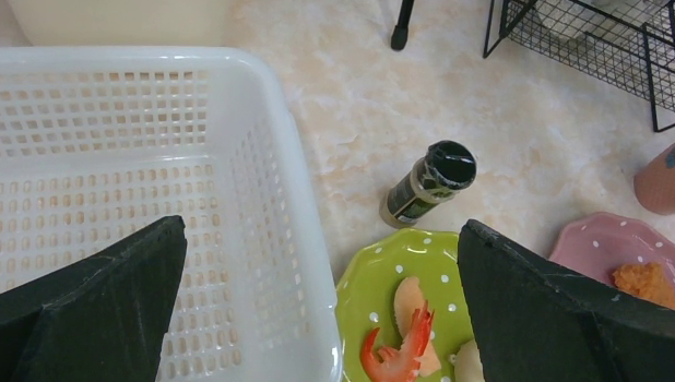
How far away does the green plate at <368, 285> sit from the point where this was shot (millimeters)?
Approximately 405mm.
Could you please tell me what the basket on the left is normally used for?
Holding or draining items
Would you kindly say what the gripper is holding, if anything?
The gripper does not appear to be holding anything.
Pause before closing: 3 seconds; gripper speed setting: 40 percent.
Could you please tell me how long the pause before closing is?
The pause before closing is 3 seconds.
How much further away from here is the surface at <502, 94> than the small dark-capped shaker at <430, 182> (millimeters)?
Depth difference is 200mm.
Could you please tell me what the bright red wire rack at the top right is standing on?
The wire rack is actually black rather than red, and it stands on a pale, marbled surface.
